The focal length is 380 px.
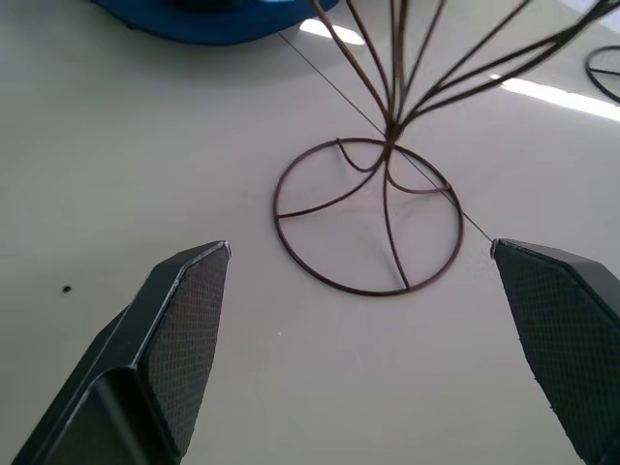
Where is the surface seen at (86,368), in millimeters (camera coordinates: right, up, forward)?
(-33, -21, 57)

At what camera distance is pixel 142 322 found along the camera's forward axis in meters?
0.063

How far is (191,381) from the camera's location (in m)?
0.073

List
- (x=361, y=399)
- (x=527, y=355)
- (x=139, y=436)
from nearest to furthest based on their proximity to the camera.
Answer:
1. (x=139, y=436)
2. (x=527, y=355)
3. (x=361, y=399)

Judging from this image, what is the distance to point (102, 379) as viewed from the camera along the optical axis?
0.182 feet

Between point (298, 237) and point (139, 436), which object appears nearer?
point (139, 436)

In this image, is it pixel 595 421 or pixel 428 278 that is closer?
pixel 595 421

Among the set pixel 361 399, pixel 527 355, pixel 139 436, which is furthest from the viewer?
pixel 361 399

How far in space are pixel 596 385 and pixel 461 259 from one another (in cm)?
22.0

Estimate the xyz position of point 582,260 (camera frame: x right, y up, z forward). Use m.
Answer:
(0.056, -0.006, 0.076)

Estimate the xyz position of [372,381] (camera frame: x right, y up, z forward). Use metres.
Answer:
(0.040, -0.088, 0.224)

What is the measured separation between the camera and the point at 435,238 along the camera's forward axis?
28.2 cm

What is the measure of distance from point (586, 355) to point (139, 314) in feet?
0.258

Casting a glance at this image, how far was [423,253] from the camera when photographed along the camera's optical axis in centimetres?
27.5

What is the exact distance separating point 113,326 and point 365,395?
0.187 meters

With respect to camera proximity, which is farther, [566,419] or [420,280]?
[420,280]

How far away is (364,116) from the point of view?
1.112 ft

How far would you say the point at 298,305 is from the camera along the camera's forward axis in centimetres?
24.4

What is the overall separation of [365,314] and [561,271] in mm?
178

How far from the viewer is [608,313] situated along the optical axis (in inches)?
2.49

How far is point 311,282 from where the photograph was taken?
0.833 feet

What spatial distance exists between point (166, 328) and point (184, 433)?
21mm
